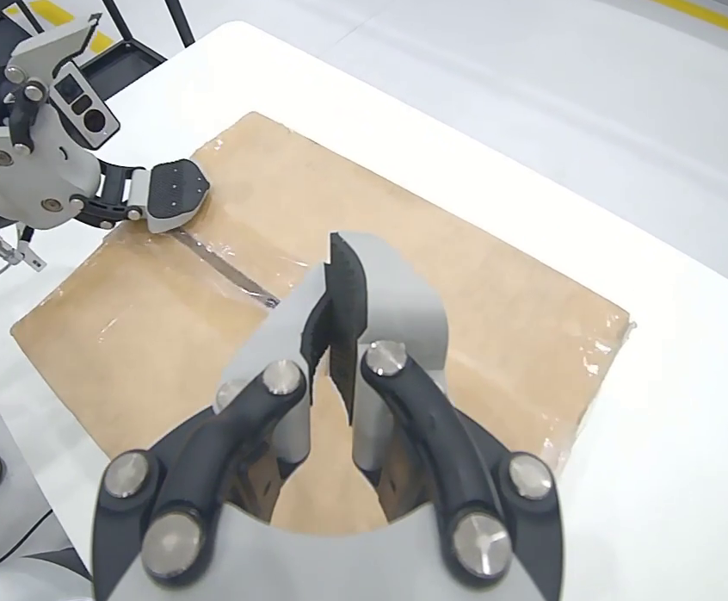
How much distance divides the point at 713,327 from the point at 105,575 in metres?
0.502

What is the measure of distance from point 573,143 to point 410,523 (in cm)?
147.1

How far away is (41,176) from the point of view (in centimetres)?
22.5

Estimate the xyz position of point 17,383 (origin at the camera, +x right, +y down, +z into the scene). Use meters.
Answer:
(-0.348, 0.087, 0.411)

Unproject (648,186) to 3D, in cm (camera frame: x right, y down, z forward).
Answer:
(83.9, -32.0, 120.8)

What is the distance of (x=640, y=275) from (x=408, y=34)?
1.491 metres

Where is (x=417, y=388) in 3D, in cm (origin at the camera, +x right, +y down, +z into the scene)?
(0.9, 1.7, 7.9)

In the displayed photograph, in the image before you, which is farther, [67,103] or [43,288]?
[43,288]

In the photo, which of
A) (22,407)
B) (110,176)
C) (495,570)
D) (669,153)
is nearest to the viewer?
(495,570)

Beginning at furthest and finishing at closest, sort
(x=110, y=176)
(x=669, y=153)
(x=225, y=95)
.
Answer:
(x=669, y=153) → (x=225, y=95) → (x=110, y=176)

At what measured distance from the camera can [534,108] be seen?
4.416 feet

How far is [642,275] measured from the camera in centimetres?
42.6

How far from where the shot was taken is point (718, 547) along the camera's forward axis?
336mm

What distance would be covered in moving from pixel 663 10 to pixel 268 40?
1.832 metres

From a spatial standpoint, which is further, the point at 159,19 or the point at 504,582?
the point at 159,19

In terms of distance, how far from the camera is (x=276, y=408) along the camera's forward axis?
78 mm

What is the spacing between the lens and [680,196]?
1.189 m

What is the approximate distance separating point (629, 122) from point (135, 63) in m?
1.485

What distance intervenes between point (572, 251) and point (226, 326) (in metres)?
0.357

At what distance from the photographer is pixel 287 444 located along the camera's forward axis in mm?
85

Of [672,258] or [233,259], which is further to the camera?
[672,258]

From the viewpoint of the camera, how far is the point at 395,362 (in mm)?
82

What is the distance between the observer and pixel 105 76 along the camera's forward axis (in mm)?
921
